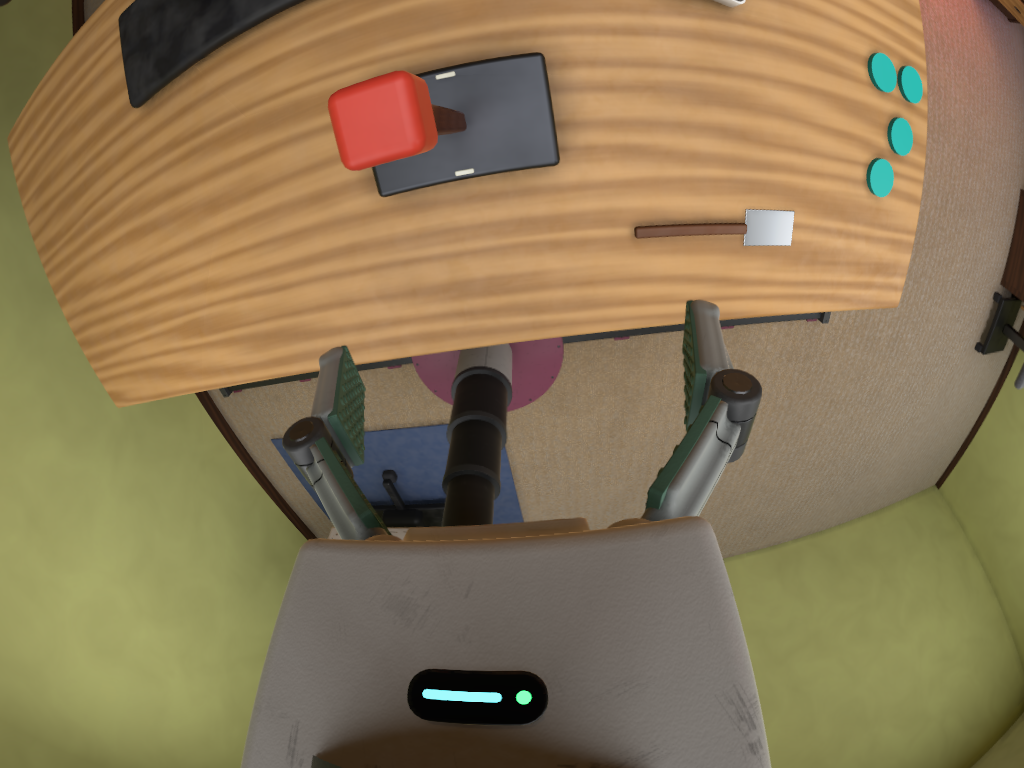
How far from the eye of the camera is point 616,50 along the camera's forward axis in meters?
0.338

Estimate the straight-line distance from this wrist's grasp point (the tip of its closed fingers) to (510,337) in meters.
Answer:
0.430

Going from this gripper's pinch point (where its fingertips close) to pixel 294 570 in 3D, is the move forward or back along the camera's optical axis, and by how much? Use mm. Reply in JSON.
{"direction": "back", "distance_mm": 98}

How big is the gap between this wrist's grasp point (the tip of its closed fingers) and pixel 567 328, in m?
0.429

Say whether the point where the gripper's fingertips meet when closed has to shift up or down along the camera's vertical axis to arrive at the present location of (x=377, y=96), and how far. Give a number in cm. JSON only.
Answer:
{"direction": "up", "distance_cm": 11.7}

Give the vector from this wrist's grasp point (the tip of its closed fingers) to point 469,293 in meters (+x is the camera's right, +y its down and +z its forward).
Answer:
(-0.060, -0.111, 0.384)

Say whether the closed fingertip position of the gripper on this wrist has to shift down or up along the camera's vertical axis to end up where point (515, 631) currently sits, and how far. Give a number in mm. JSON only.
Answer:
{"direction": "down", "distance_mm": 50}

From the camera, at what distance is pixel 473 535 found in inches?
2.66

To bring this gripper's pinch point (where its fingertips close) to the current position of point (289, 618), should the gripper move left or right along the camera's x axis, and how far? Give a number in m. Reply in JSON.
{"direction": "left", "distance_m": 0.039}

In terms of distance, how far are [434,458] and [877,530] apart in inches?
149.00

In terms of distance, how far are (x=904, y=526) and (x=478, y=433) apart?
4.109 metres

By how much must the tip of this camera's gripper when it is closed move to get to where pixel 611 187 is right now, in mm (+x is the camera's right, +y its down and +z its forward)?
(125, -233, 289)

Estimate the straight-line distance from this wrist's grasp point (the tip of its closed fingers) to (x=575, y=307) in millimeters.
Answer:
415

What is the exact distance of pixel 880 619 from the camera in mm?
1697

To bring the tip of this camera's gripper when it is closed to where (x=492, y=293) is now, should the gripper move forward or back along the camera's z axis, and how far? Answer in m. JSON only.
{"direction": "forward", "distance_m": 0.384}

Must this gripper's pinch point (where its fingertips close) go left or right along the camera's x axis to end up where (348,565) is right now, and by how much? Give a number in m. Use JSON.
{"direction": "left", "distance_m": 0.029}

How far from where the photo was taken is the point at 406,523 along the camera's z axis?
192.5cm

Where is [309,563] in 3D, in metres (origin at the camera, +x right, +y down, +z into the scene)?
(-0.037, 0.033, 0.060)

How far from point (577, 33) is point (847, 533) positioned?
389.8 cm

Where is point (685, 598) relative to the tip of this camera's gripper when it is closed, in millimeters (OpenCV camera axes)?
(24, 46, -111)
